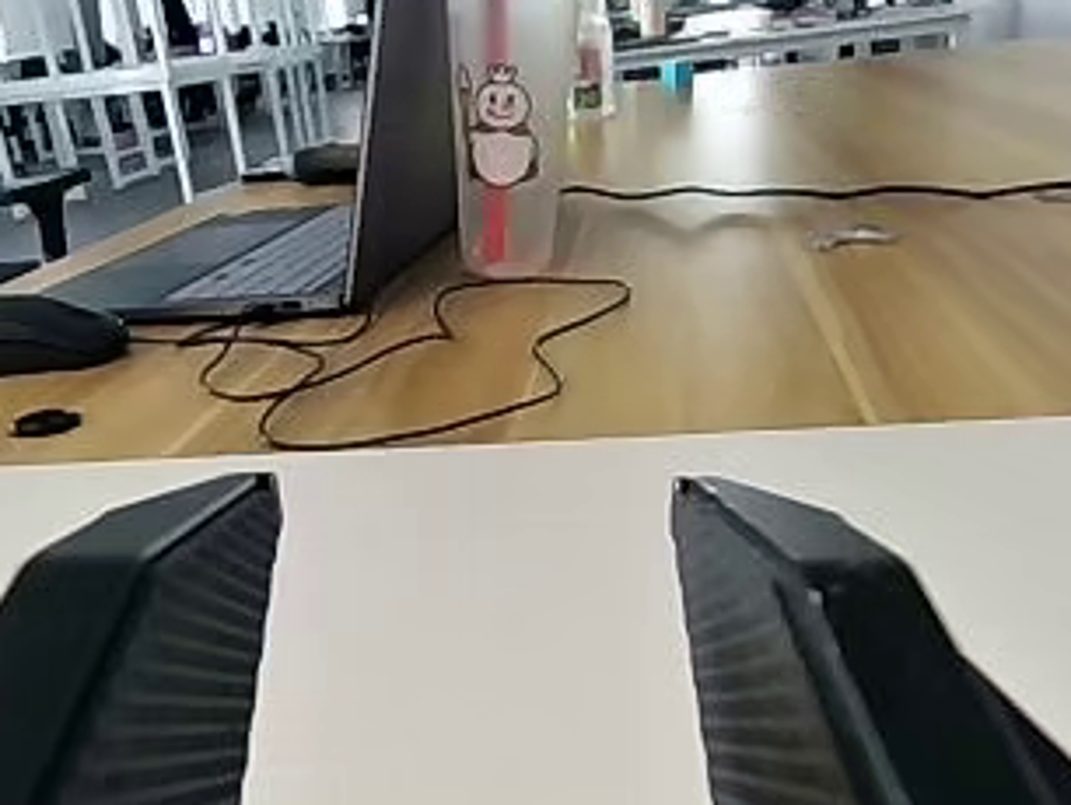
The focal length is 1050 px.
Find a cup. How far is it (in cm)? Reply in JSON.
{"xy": [505, 113], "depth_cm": 56.8}
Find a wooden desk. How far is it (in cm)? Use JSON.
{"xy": [1058, 288], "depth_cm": 48.0}
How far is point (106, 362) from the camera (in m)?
0.561
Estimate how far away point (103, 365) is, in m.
0.555
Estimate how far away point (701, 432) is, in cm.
37.7
